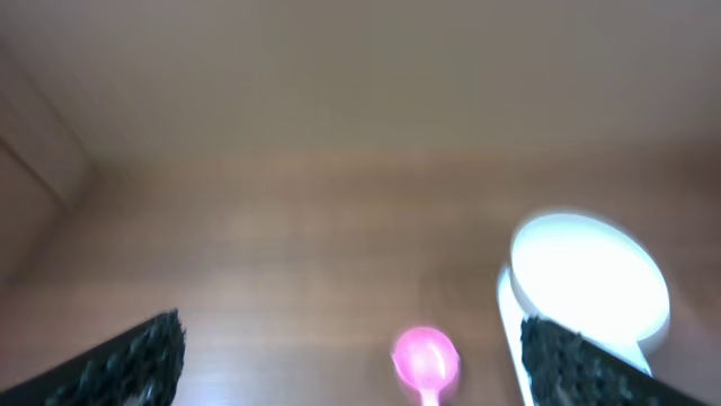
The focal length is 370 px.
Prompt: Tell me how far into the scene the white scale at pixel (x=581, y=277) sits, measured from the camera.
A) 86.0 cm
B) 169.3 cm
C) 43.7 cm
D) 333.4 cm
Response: C)

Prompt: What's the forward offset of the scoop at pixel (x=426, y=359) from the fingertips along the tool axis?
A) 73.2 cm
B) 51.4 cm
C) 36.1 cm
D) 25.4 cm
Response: D)

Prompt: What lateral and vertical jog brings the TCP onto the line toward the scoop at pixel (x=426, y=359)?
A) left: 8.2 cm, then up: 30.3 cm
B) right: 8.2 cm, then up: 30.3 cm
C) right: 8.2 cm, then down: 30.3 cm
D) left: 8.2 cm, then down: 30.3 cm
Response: C)

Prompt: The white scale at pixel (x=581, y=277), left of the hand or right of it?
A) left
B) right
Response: B)

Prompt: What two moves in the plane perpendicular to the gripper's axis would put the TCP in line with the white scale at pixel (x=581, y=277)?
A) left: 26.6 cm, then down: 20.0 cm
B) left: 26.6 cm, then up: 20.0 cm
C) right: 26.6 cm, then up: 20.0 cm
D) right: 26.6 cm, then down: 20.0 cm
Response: D)

